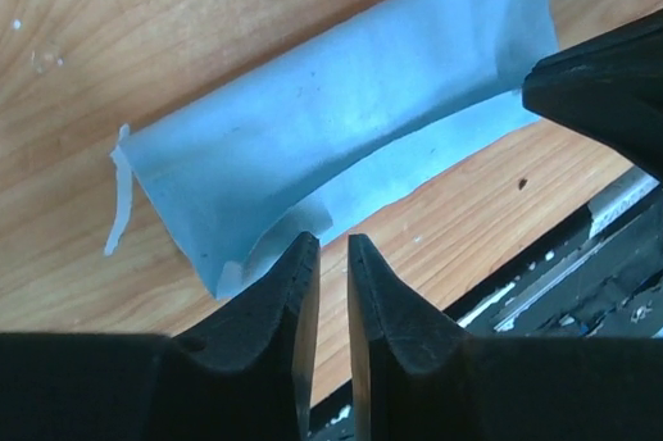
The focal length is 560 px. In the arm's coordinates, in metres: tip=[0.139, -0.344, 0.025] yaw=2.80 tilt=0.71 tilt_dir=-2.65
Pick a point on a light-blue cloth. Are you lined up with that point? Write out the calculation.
Light-blue cloth: pixel (325, 135)
Spot straight below the gripper: (306, 221)
Gap right in the picture ≈ 0.006 m
Gap up in the picture ≈ 0.025 m
Picture right, in the arm's axes = (cos(yaw), sin(yaw)) = (cos(2.80), sin(2.80)) = (-0.942, 0.335)
Picture up, in the arm's axes = (-sin(yaw), cos(yaw)) = (-0.335, -0.942)
Move = gap right * picture right + gap up * picture up = 0.006 * (-0.942, 0.335) + 0.025 * (-0.335, -0.942) = (-0.014, -0.022) m
New position = tip + move = (0.139, -0.344) + (-0.014, -0.022) = (0.125, -0.366) m
Length of the move = sqrt((-0.014)^2 + (-0.022)^2) = 0.026 m
Lined up (within 0.02 m)? 0.026 >= 0.02, so no
